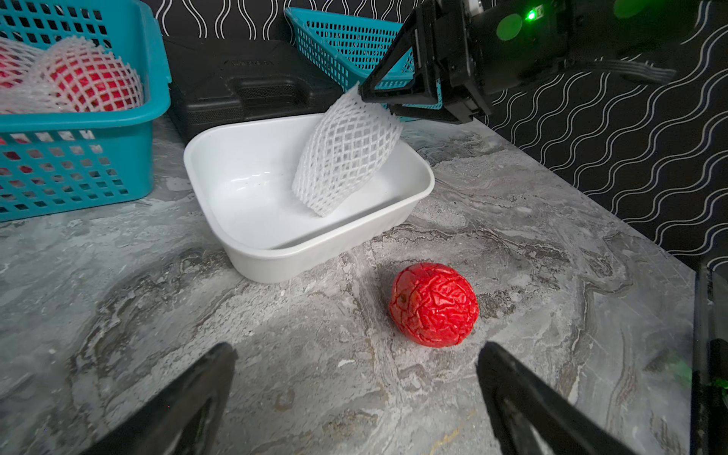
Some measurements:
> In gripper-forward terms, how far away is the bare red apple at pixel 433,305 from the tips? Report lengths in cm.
roughly 8.2 cm
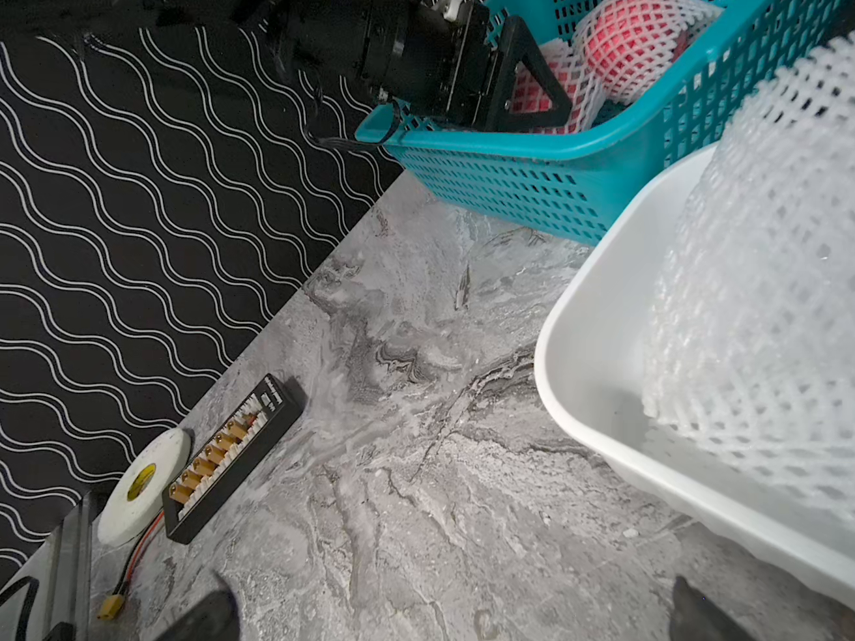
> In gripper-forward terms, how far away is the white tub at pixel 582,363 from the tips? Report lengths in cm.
roughly 11.5 cm
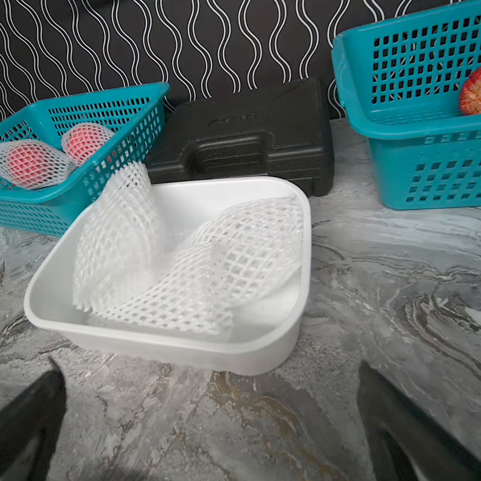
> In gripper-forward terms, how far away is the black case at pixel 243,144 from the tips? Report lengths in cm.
roughly 29.6 cm
